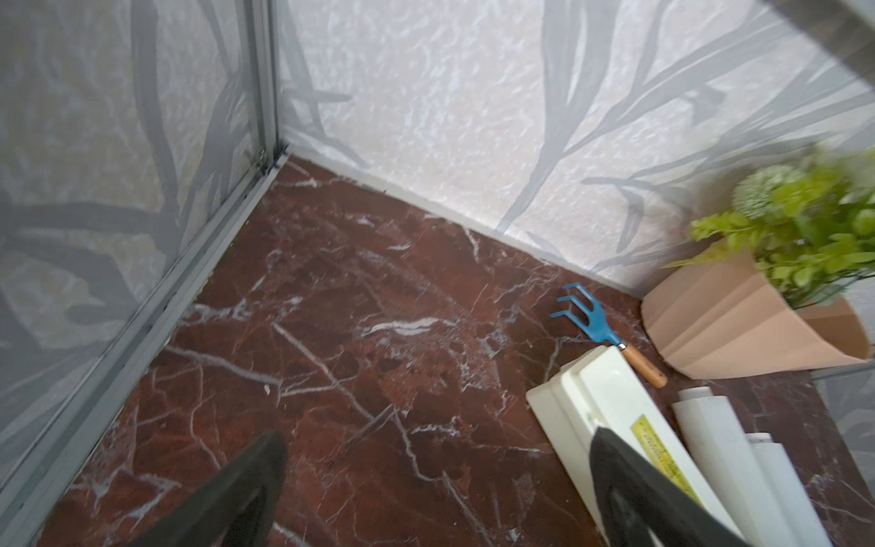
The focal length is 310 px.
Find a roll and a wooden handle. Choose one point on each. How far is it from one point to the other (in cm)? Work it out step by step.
Roll: pixel (712, 431), depth ≈ 40.8 cm
Wooden handle: pixel (639, 361), depth ≈ 46.5 cm
Gap in the image plane ≈ 9.4 cm
Depth gap = 46.5 - 40.8 = 5.7 cm
Total distance = √(gap in the image plane² + depth gap²) = √(9.4² + 5.7²) = 11.0 cm
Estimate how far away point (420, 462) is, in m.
0.312
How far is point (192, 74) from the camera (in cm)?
30.0
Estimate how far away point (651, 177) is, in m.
0.438
